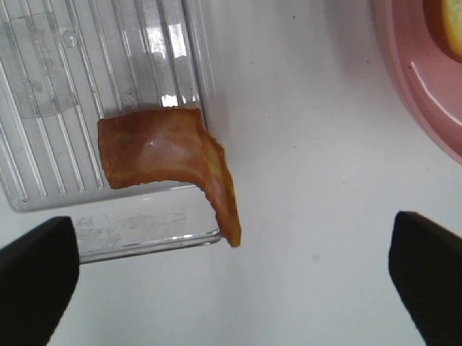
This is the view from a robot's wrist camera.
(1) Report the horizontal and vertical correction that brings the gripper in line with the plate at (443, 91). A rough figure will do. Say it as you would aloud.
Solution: Right: eleven centimetres and up: two centimetres.
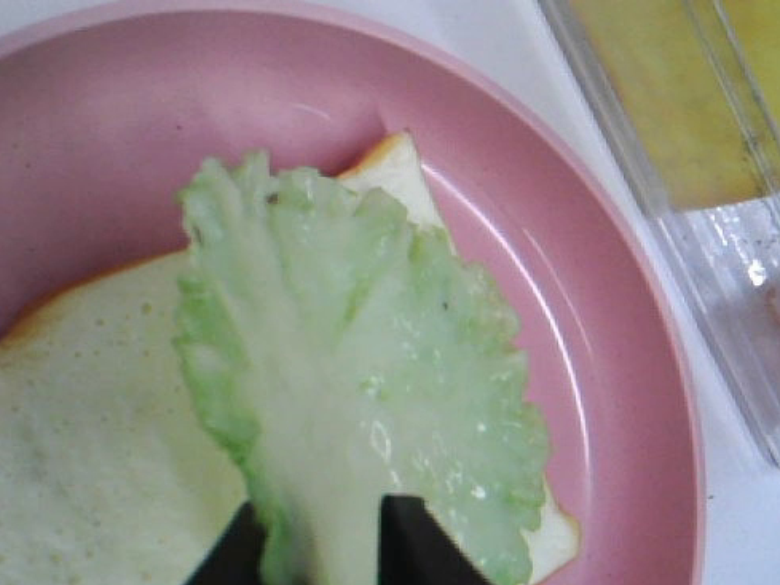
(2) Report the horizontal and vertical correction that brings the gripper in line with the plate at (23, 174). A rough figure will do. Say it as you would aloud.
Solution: Left: six centimetres and up: five centimetres.
